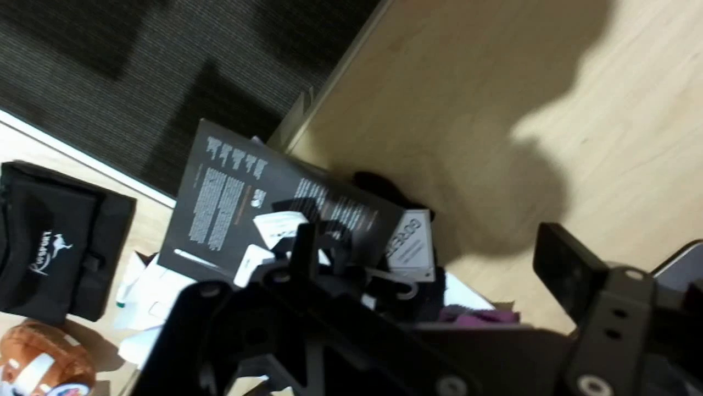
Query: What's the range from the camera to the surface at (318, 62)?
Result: The surface at (318, 62) lies at roughly 101.7 centimeters from the camera.
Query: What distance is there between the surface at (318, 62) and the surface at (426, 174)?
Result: The actual distance between the surface at (318, 62) and the surface at (426, 174) is close to 79.1 centimeters.
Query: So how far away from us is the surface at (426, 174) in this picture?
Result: From the lens, the surface at (426, 174) is about 31.0 centimeters away.
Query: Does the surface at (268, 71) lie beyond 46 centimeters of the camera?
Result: Yes.
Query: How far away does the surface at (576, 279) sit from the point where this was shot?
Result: The surface at (576, 279) appears at a camera distance of 13.2 centimeters.
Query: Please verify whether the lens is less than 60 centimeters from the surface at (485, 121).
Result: Yes.
